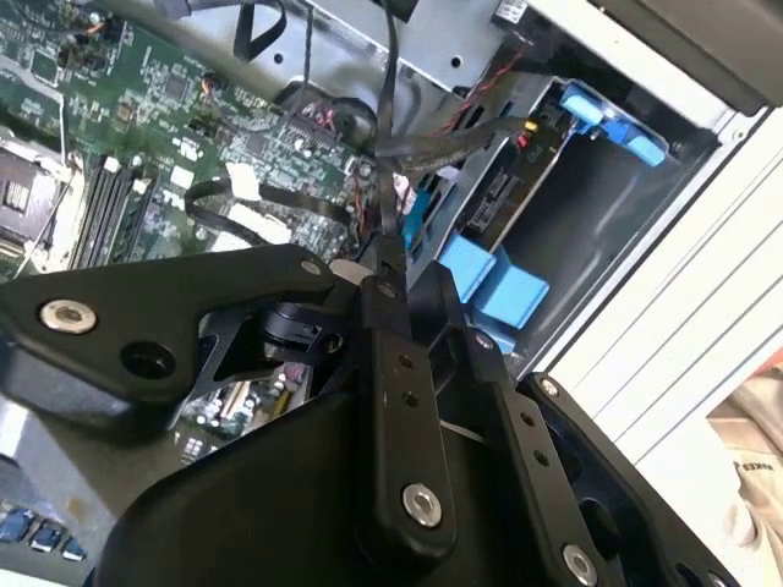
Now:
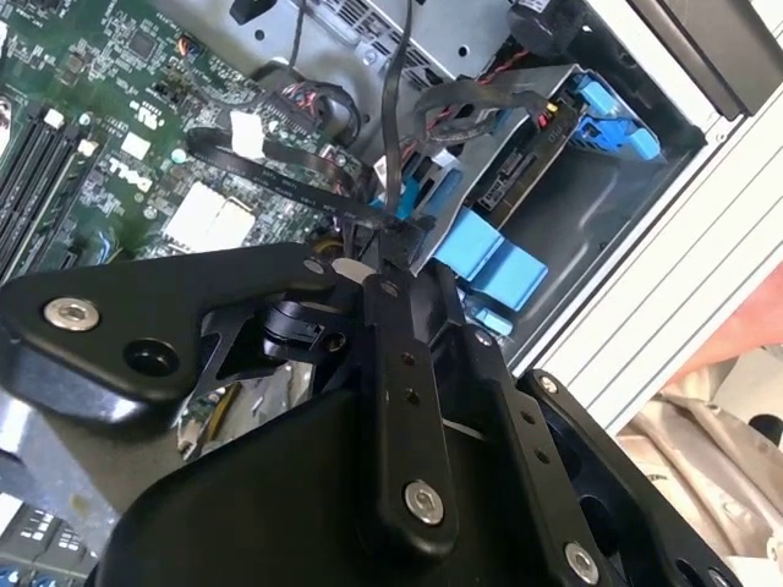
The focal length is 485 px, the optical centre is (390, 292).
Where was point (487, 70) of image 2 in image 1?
[484, 77]
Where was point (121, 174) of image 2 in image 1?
[174, 203]
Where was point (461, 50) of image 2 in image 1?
[454, 61]
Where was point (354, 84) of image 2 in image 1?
[373, 93]
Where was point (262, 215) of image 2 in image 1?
[298, 228]
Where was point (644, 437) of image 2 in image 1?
[747, 420]
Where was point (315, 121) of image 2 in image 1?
[336, 136]
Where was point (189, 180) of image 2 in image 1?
[230, 202]
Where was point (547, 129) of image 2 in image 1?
[527, 149]
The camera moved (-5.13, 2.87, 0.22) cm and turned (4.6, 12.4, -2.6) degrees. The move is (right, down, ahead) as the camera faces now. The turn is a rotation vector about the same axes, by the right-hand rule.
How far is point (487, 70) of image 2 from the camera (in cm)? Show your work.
Same point in image 1: (484, 77)
Lens distortion: small
With the camera's turn undone = (484, 77) rotated by (-4.6, -12.4, 2.6) degrees = (385, 128)
Shift in x = 385 - 487 = -102 px
Pixels from centre = 385 - 390 = -5 px
Depth = (focal length · move right - pixels from centre · move ahead) / shift = (485 · (-5.13) - (-5) · 0.22) / (-102) = (-2488.05 - (-1.1)) / (-102) = -2486.95 / (-102) = 24.4 cm
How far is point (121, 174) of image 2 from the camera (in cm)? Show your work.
Same point in image 1: (174, 203)
Lens distortion: small
With the camera's turn undone = (174, 203) rotated by (-4.6, -12.4, 2.6) degrees = (41, 220)
Shift in x = 41 - 121 = -80 px
Pixels from centre = 41 - 390 = -349 px
Depth = (focal length · move right - pixels from centre · move ahead) / shift = (485 · (-5.13) - (-349) · 0.22) / (-80) = (-2488.05 - (-76.78)) / (-80) = -2411.27 / (-80) = 30.1 cm
